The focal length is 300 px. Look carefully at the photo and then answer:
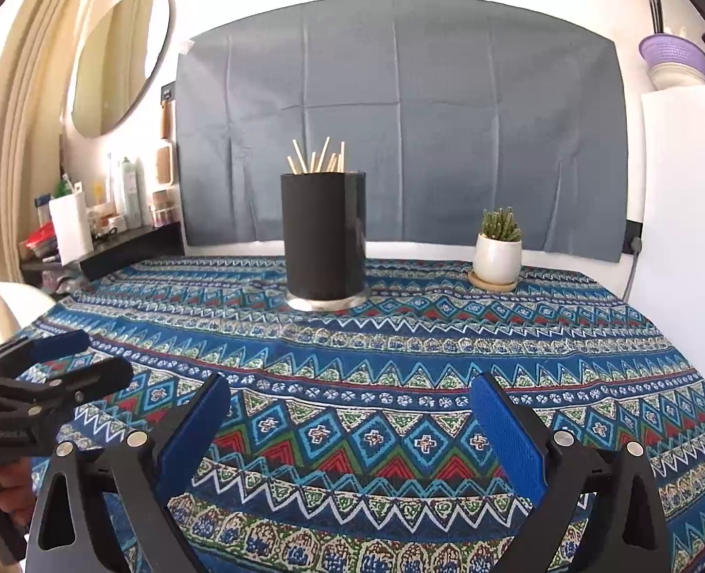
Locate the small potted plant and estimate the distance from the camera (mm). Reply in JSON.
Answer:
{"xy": [497, 251], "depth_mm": 397}

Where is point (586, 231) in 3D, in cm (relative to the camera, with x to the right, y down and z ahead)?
(56.2, -13.4, 54.6)

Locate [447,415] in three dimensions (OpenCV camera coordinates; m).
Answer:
(0.070, 0.094, 0.197)

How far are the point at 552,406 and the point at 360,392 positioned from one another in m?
0.16

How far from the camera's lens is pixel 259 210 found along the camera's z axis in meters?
0.68

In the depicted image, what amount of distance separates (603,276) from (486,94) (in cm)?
52.8

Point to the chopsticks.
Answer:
(322, 155)

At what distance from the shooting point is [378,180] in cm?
60.6

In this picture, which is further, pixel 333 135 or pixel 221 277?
pixel 333 135

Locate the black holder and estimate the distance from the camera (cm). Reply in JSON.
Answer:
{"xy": [323, 234], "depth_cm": 33.6}

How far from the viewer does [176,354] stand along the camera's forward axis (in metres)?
0.27

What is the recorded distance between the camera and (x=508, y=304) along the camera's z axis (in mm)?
369

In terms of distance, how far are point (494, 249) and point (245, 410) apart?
0.38 metres

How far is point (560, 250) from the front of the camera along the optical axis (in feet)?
1.90

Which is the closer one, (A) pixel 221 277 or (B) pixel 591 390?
(B) pixel 591 390

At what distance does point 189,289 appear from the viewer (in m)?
0.43

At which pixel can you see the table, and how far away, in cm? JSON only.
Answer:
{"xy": [566, 338], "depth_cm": 27.2}

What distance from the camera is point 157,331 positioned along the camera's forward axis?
30.5cm

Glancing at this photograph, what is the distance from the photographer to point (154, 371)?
0.770 ft

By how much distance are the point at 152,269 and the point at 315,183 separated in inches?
18.40

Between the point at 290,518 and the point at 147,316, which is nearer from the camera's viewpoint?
the point at 290,518
